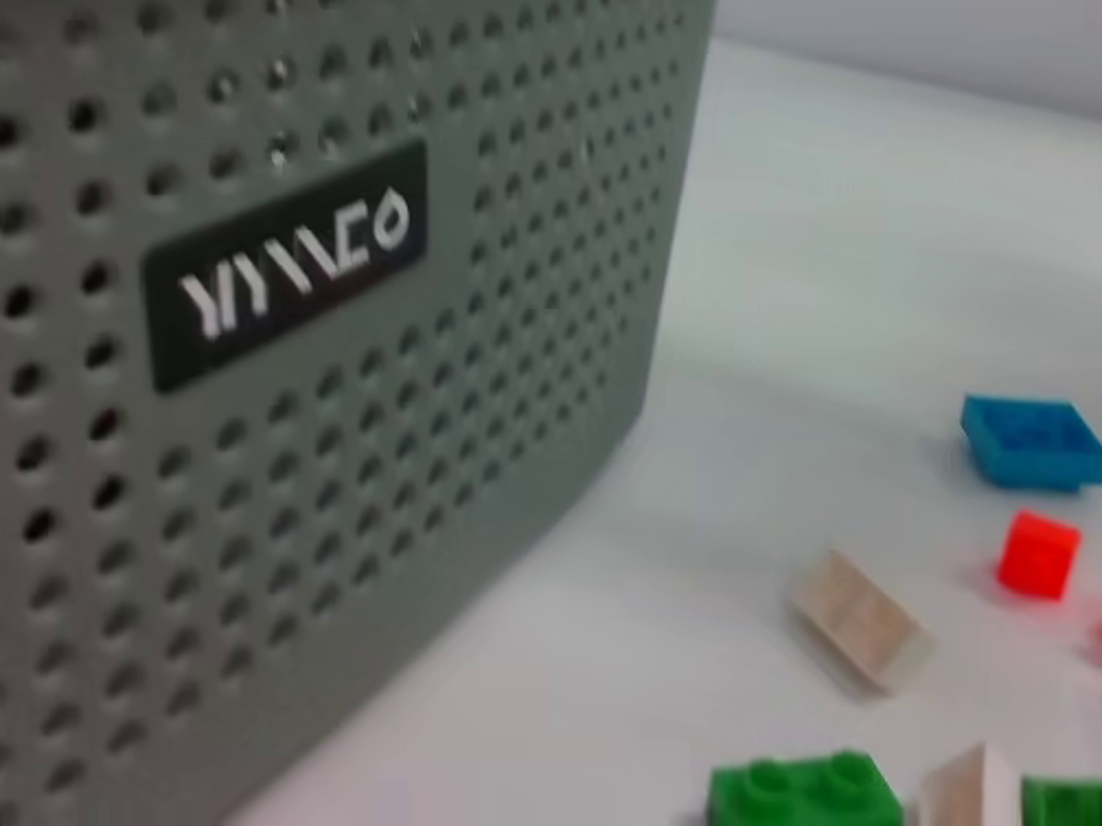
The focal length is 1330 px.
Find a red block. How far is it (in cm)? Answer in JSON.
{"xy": [1039, 551], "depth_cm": 31.7}
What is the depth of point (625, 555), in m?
0.32
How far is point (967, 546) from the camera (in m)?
0.34
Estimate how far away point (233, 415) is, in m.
0.19
